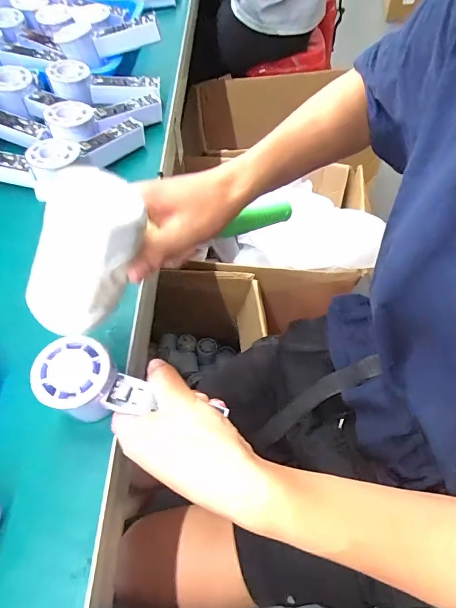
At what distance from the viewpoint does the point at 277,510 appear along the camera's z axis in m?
0.22

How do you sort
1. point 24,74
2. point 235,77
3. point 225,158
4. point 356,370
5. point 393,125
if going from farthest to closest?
point 235,77
point 225,158
point 24,74
point 356,370
point 393,125

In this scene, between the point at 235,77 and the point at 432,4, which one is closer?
the point at 432,4

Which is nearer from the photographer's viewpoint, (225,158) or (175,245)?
(175,245)

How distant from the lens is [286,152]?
339 millimetres

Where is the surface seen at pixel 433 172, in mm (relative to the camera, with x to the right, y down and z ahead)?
(151, -97, 273)

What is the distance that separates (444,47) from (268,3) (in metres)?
1.07

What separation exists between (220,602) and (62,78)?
685 millimetres

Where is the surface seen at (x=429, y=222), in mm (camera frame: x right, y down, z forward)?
(153, -62, 281)

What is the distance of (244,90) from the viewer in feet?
4.19

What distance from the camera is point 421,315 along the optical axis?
340 mm

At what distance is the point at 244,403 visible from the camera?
52.2 centimetres

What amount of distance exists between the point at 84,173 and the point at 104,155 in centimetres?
27.0

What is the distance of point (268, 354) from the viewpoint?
586 millimetres

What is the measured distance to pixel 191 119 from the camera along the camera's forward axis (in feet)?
4.34

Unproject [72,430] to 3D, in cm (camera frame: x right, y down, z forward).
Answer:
(-13.8, 11.3, 33.1)

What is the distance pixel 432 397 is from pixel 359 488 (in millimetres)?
140

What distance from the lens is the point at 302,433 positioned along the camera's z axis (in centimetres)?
46.4

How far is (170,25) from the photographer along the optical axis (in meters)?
0.78

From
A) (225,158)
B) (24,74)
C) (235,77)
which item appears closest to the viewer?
(24,74)

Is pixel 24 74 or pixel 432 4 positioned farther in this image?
pixel 24 74

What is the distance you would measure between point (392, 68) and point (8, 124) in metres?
0.46

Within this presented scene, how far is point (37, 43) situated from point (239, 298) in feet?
1.92
